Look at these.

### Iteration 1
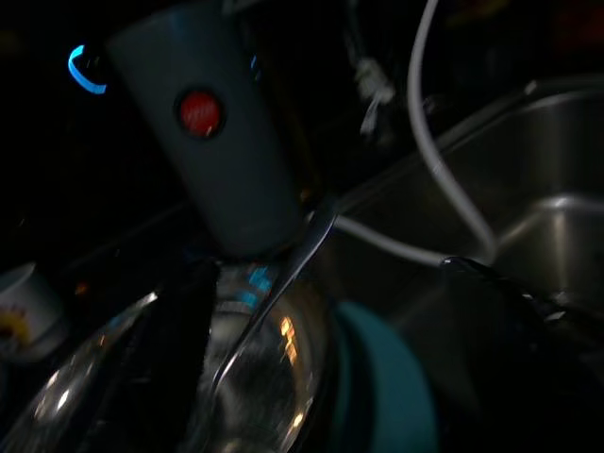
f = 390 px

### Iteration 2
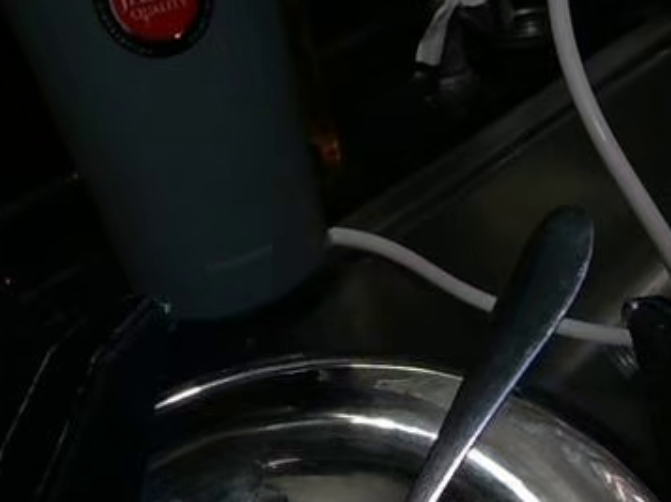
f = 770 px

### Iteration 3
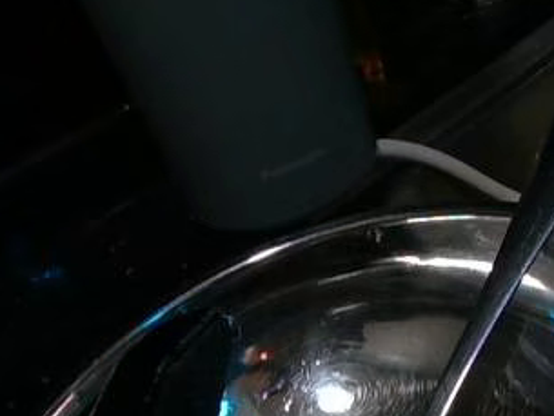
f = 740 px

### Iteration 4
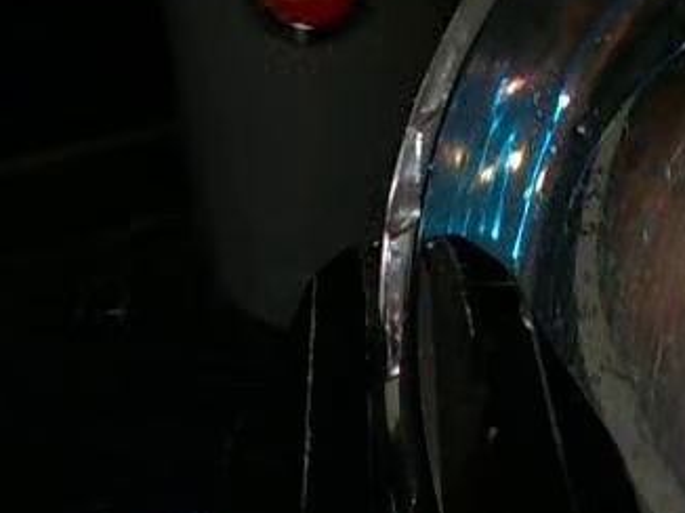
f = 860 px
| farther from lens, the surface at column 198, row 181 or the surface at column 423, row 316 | the surface at column 198, row 181 |
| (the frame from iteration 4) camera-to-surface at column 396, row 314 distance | 10.0 cm |
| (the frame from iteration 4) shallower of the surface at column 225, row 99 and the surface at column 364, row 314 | the surface at column 364, row 314 |
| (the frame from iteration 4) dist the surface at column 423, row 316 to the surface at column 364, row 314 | 1.2 cm |
